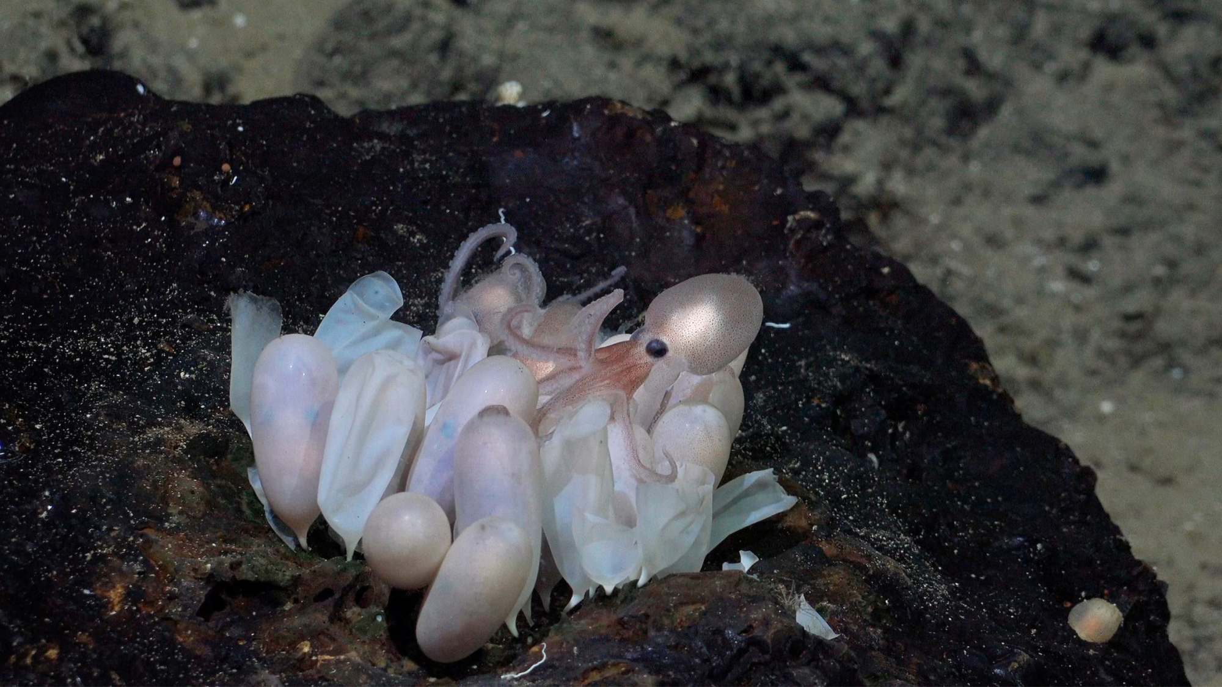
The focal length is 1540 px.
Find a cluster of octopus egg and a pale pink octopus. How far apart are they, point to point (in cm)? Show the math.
Cluster of octopus egg: at (502, 434), depth ≈ 24.1 cm
Pale pink octopus: at (573, 336), depth ≈ 27.2 cm
Gap across the image ≈ 1.9 cm
Depth gap = 27.2 − 24.1 = 3.1 cm
Straight-line distance = √(gap across the image² + depth gap²) = √(1.9² + 3.1²) = 3.6 cm
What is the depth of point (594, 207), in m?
0.331
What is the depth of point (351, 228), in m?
0.314
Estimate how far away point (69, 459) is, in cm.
24.6
